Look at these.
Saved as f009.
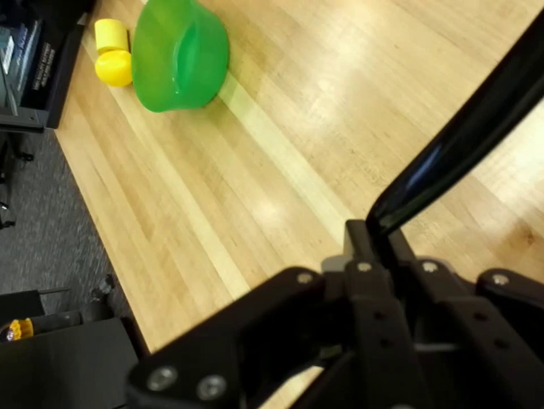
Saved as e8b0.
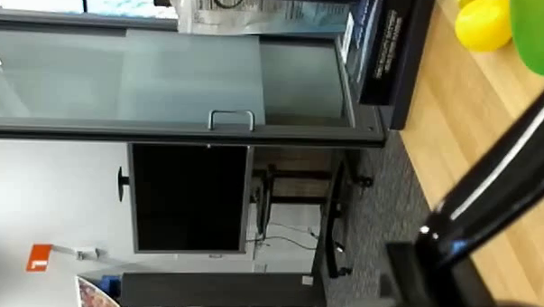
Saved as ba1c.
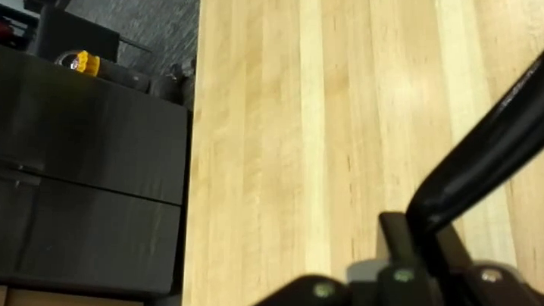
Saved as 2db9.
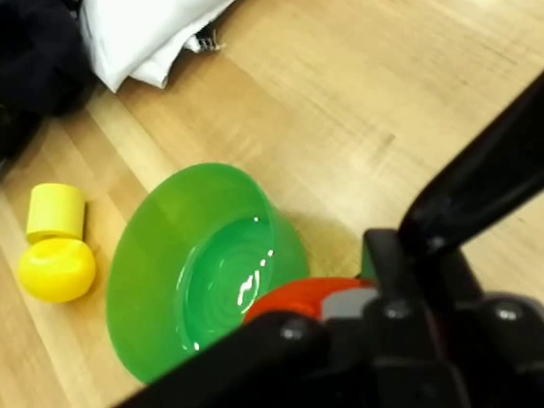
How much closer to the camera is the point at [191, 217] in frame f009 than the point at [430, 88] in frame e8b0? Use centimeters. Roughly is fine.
25 cm

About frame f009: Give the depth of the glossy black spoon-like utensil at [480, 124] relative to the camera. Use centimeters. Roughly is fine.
11 cm

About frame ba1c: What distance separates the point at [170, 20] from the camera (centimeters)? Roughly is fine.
353 cm

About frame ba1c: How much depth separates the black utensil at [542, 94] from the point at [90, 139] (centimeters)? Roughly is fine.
246 cm

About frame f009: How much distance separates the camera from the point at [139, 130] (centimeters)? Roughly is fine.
54 cm

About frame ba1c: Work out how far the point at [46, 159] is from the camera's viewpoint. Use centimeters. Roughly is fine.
240 cm

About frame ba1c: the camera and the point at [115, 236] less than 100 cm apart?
Nope

